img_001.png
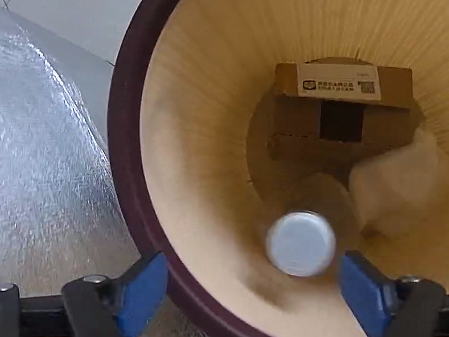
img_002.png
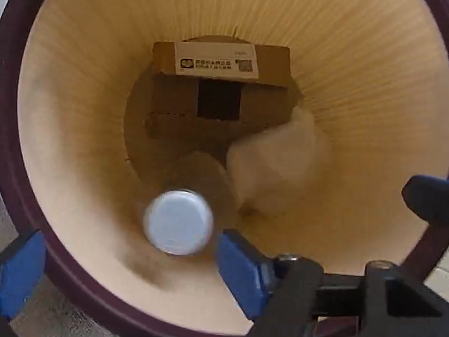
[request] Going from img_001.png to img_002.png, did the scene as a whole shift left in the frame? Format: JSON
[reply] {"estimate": "yes"}
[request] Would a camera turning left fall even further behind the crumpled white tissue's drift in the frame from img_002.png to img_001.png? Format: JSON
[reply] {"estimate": "yes"}
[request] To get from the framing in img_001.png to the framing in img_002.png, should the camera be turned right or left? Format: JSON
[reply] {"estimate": "right"}
